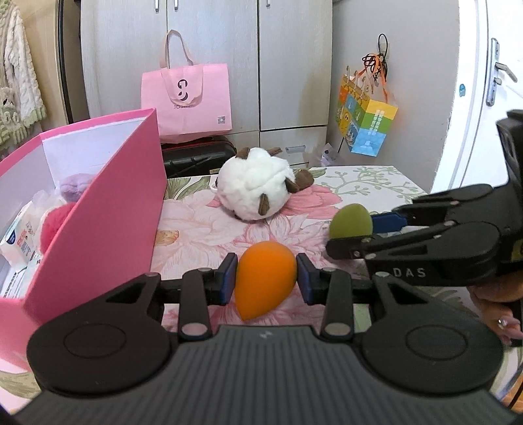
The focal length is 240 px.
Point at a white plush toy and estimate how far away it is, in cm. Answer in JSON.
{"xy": [253, 188], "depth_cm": 23.3}
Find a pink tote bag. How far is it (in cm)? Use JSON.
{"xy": [186, 97], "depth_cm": 73.9}
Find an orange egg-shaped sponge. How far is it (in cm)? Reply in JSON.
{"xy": [263, 278], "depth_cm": 13.4}
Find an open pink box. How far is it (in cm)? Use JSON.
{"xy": [97, 209], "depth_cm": 11.0}
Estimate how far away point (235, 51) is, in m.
0.801
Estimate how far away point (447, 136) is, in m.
0.491
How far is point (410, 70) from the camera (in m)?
0.555
